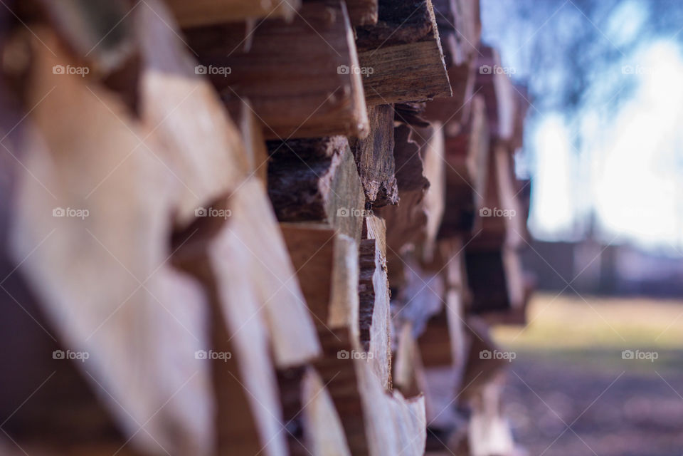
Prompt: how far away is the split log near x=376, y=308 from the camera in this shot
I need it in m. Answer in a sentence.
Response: The distance between the lens and the split log near x=376, y=308 is 0.846 m.

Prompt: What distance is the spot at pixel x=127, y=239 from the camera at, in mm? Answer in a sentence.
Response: Relative to the camera, the spot at pixel x=127, y=239 sits at a depth of 529 mm.

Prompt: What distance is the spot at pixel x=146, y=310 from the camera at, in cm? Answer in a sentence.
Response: The distance between the lens and the spot at pixel x=146, y=310 is 53.0 cm.

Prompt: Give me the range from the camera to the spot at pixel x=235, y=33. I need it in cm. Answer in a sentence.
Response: The spot at pixel x=235, y=33 appears at a camera distance of 67.9 cm.

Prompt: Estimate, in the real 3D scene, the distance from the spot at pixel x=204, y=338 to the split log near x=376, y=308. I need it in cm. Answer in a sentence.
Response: In the real scene, the spot at pixel x=204, y=338 and the split log near x=376, y=308 are separated by 30.2 cm, point to point.

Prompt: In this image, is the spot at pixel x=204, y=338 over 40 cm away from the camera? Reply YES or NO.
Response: YES

